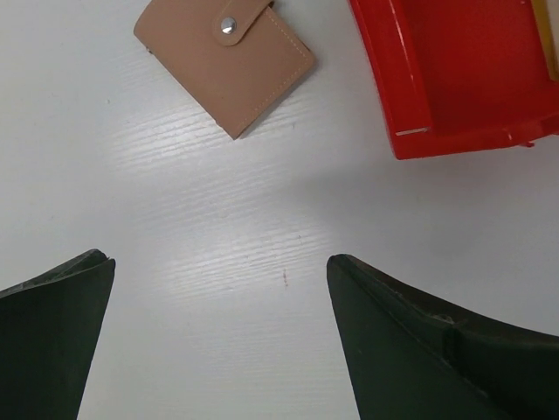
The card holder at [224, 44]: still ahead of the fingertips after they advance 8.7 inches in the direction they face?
No
